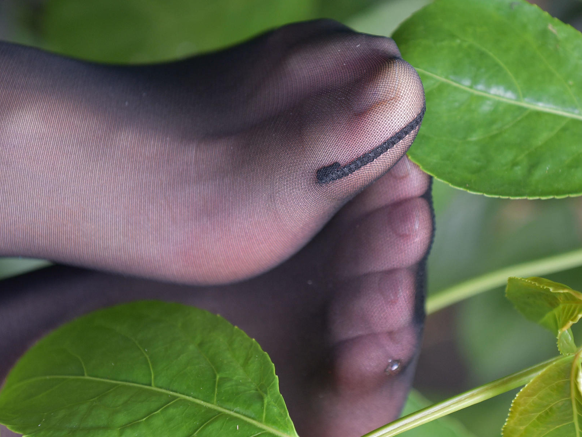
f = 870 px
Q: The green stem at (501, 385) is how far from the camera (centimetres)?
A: 22.2cm.
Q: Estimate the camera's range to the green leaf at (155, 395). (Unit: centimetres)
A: 22.3cm.
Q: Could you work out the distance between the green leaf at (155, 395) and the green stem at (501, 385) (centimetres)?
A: 8.8cm.
